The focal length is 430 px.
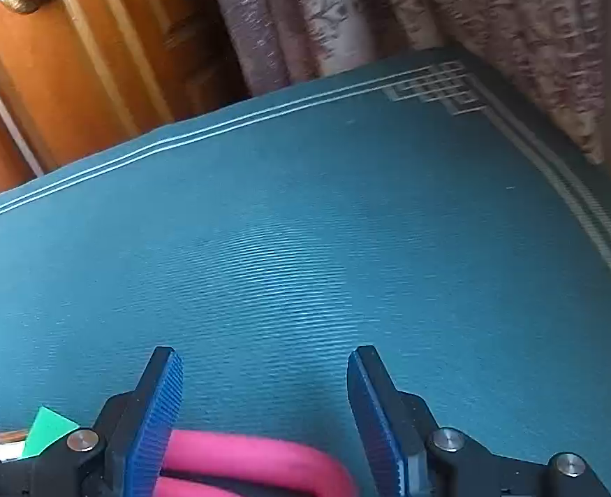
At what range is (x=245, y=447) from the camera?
131mm

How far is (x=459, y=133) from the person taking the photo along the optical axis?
0.879ft

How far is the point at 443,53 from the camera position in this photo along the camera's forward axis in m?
0.353

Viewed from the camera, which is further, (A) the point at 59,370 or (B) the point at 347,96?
(B) the point at 347,96

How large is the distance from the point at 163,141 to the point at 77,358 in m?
0.229

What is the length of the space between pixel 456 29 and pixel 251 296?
30.9 centimetres

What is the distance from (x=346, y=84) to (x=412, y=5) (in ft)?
0.334

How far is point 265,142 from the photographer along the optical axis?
0.321m

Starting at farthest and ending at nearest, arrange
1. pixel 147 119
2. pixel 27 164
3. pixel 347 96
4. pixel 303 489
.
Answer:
pixel 27 164
pixel 147 119
pixel 347 96
pixel 303 489

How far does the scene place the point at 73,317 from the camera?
233 millimetres

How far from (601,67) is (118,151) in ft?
1.348

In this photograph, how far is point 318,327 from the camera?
18.9cm

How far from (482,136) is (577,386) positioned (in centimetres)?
17.7

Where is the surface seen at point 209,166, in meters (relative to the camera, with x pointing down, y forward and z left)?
(-0.062, 0.316, 0.072)

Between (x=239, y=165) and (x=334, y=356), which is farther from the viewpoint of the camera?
(x=239, y=165)

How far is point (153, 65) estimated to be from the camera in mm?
609

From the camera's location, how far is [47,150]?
0.461 meters

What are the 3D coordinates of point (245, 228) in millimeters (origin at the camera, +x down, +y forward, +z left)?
(-12, 252, 35)

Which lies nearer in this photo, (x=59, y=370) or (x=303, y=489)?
(x=303, y=489)

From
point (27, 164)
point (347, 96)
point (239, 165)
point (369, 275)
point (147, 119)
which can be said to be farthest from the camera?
point (27, 164)

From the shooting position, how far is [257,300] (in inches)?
8.22

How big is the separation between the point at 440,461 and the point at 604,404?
10.4 cm

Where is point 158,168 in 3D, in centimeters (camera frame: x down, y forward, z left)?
(-6.7, 33.8, 12.2)
